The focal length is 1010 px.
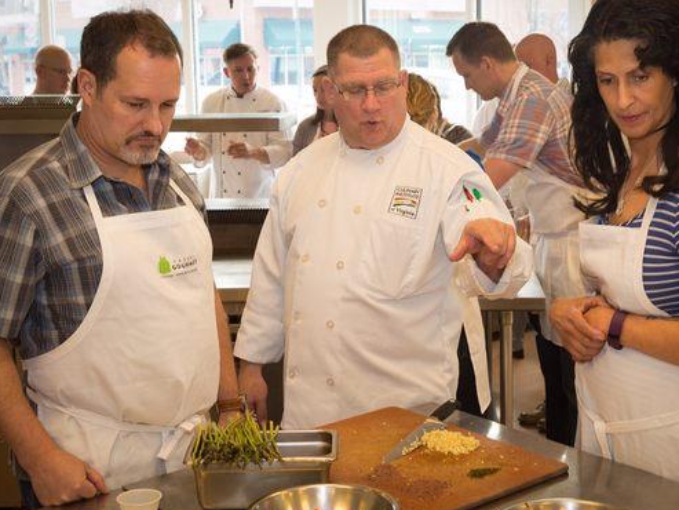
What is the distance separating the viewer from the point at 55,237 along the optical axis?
1863 millimetres

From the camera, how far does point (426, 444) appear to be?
1.84 metres

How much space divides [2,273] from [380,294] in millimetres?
812

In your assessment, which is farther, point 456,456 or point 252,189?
point 252,189

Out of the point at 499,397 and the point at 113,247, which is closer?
the point at 113,247

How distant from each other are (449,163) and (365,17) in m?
6.05

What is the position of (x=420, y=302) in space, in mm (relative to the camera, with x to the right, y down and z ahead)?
(183, 107, 2268)

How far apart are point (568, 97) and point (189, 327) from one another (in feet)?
7.00

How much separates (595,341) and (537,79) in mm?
2018

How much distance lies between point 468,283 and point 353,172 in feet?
1.37

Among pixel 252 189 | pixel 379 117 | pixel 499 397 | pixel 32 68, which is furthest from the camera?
pixel 32 68

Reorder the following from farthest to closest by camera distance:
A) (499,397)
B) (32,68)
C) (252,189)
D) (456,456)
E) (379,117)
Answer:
(32,68), (252,189), (499,397), (379,117), (456,456)

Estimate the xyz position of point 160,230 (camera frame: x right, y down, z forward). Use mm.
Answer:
(-353, -47, 2001)

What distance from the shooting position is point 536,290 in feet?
11.1

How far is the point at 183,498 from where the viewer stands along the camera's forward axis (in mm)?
1703

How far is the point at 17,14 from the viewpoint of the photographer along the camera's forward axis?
27.3ft

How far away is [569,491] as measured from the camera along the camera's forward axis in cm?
168

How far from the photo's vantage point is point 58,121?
12.4 feet

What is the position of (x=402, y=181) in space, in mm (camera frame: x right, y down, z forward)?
(145, -168, 2305)

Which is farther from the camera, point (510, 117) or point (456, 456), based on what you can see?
point (510, 117)

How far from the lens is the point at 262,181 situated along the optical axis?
6489 millimetres

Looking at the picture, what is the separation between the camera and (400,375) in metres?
2.26

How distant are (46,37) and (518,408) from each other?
17.6 feet
